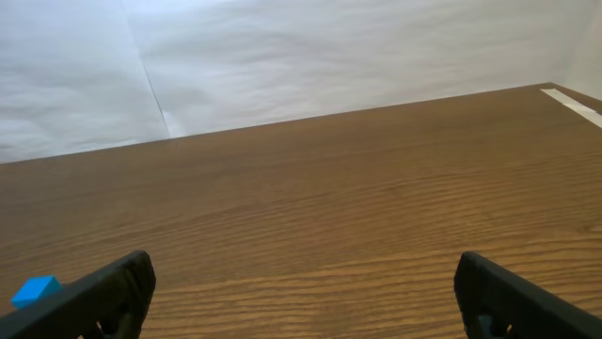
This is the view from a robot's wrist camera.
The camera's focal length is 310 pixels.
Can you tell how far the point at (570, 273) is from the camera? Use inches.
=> 11.0 inches
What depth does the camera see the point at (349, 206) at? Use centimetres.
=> 39.3 centimetres
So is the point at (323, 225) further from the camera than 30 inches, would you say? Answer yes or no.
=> No
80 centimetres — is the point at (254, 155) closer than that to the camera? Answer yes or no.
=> Yes
